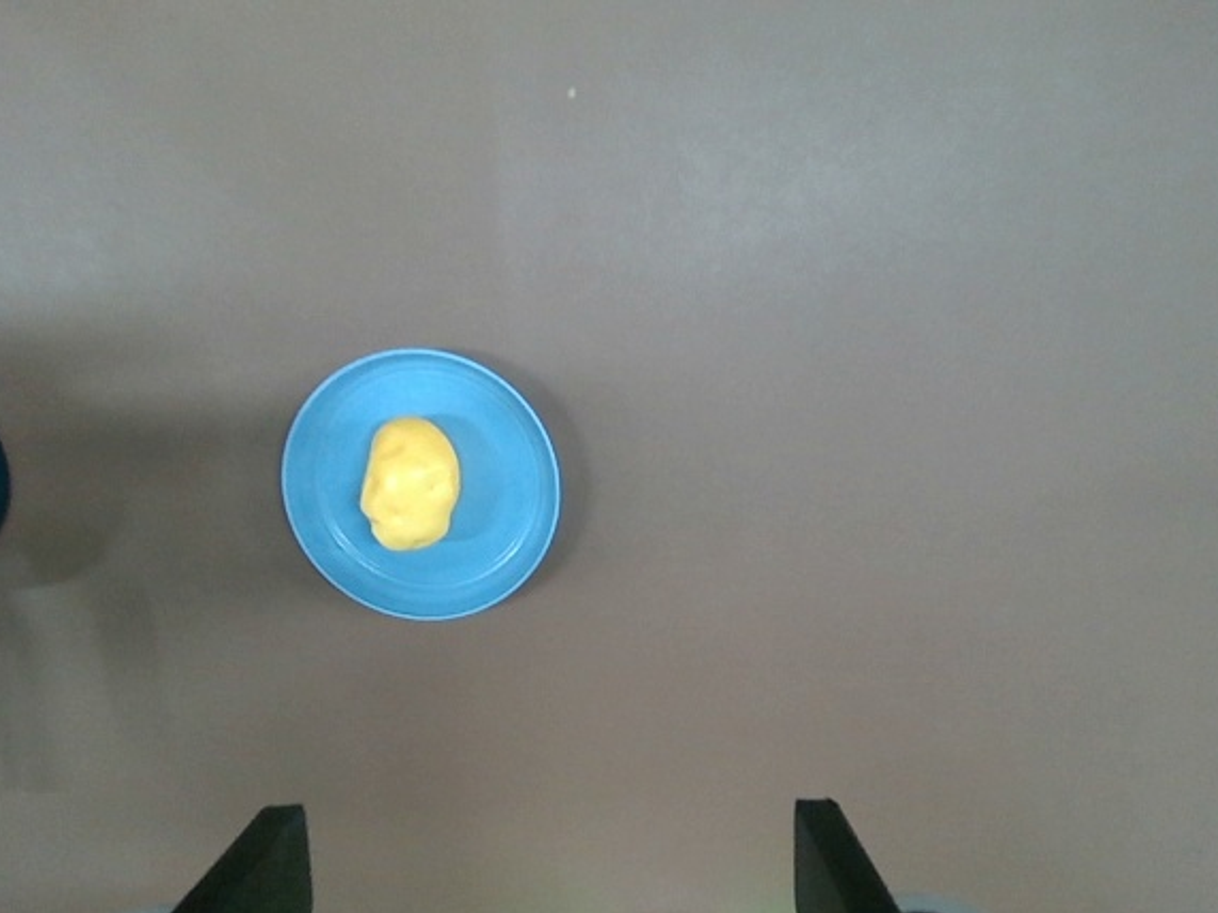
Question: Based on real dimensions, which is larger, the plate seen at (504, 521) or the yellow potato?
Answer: plate

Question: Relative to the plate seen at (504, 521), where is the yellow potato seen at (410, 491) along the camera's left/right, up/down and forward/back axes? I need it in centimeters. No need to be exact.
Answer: left by 6, up by 2, back by 6

